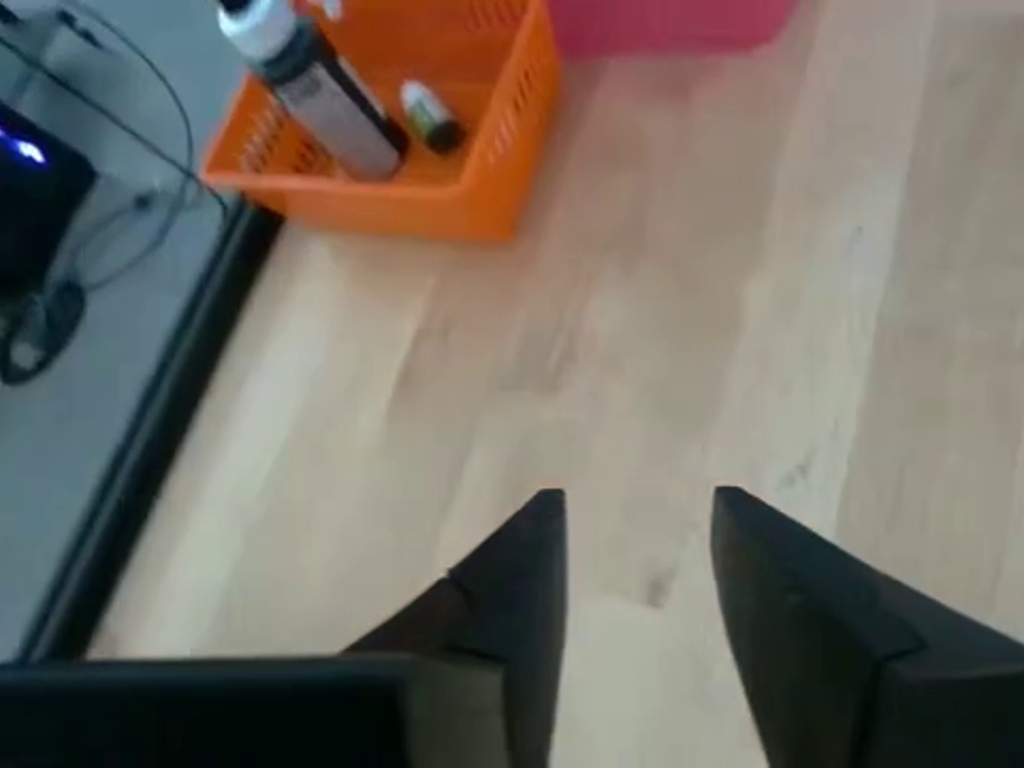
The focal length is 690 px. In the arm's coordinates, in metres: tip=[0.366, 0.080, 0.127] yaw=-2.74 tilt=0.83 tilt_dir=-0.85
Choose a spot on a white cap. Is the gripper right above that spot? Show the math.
White cap: at (259, 30)
Spot straight below the gripper: (737, 611)
Gap right in the image ≈ -0.153 m
Gap up in the image ≈ 0.216 m
Image right, in the arm's axes = (cos(yaw), sin(yaw)) = (cos(-2.74), sin(-2.74)) = (-0.920, -0.391)
Image up, in the arm's axes = (-sin(yaw), cos(yaw)) = (0.391, -0.920)
Move = gap right * image right + gap up * image up = -0.153 * (-0.920, -0.391) + 0.216 * (0.391, -0.920) = (0.225, -0.139) m
New position = tip + move = (0.366, 0.080) + (0.225, -0.139) = (0.591, -0.059) m
Length of the move = sqrt(0.225^2 + (-0.139)^2) = 0.264 m
Lined up (within 0.02 m)? 0.264 >= 0.02, so no
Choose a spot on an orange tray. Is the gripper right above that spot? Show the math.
Orange tray: at (472, 45)
Spot straight below the gripper: (737, 611)
Gap right in the image ≈ -0.094 m
Gap up in the image ≈ 0.259 m
Image right, in the arm's axes = (cos(yaw), sin(yaw)) = (cos(-2.74), sin(-2.74)) = (-0.920, -0.391)
Image up, in the arm's axes = (-sin(yaw), cos(yaw)) = (0.391, -0.920)
Move = gap right * image right + gap up * image up = -0.094 * (-0.920, -0.391) + 0.259 * (0.391, -0.920) = (0.188, -0.202) m
New position = tip + move = (0.366, 0.080) + (0.188, -0.202) = (0.554, -0.122) m
Length of the move = sqrt(0.188^2 + (-0.202)^2) = 0.276 m
Lined up (within 0.02 m)? 0.276 >= 0.02, so no
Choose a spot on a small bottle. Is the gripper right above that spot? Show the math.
Small bottle: at (325, 97)
Spot straight below the gripper: (737, 611)
Gap right in the image ≈ -0.149 m
Gap up in the image ≈ 0.215 m
Image right, in the arm's axes = (cos(yaw), sin(yaw)) = (cos(-2.74), sin(-2.74)) = (-0.920, -0.391)
Image up, in the arm's axes = (-sin(yaw), cos(yaw)) = (0.391, -0.920)
Move = gap right * image right + gap up * image up = -0.149 * (-0.920, -0.391) + 0.215 * (0.391, -0.920) = (0.221, -0.140) m
New position = tip + move = (0.366, 0.080) + (0.221, -0.140) = (0.587, -0.060) m
Length of the move = sqrt(0.221^2 + (-0.140)^2) = 0.262 m
Lined up (within 0.02 m)? 0.262 >= 0.02, so no
